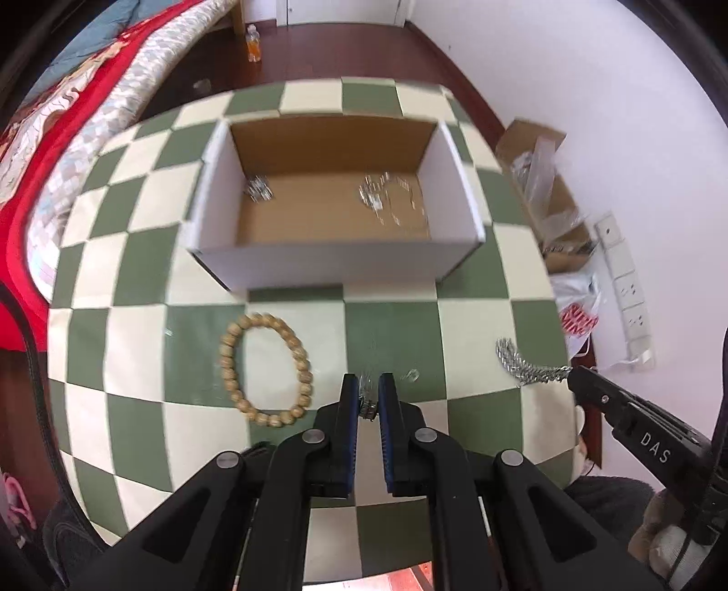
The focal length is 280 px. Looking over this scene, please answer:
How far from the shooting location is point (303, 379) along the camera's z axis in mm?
192

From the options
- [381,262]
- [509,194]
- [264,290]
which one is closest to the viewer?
[381,262]

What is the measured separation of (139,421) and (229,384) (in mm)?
102

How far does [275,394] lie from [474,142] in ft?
1.176

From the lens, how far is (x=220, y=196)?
0.172m

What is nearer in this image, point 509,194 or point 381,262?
point 381,262

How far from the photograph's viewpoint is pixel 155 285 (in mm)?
195

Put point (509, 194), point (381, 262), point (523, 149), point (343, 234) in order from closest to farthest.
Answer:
point (381, 262) < point (343, 234) < point (509, 194) < point (523, 149)

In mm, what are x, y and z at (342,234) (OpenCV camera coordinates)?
(-19, -62, 229)

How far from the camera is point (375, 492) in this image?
0.179 m

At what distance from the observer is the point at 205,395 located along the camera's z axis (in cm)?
18.1

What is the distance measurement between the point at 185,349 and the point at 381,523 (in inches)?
8.18

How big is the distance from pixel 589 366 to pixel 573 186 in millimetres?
579

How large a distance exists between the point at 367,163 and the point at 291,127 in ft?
0.268

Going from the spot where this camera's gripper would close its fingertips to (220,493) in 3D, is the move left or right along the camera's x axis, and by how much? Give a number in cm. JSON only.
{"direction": "left", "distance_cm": 3.3}

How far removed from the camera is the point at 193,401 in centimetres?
17.8

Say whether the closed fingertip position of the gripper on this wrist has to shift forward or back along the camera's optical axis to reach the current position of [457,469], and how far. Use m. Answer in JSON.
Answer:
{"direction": "back", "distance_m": 0.072}

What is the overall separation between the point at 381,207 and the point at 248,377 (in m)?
0.182

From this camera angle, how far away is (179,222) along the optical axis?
213 millimetres

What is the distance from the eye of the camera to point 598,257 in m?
0.605

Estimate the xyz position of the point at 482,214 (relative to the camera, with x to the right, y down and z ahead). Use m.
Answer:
(0.120, -0.097, 0.259)

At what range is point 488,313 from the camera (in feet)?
0.754

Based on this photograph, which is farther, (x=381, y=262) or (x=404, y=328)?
(x=404, y=328)

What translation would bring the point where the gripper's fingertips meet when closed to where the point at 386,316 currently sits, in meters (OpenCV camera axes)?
(0.017, -0.029, 0.086)

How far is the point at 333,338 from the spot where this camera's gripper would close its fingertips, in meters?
0.081

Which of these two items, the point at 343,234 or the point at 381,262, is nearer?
the point at 381,262

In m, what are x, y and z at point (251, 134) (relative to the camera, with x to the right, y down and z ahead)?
(-0.094, -0.144, 0.184)
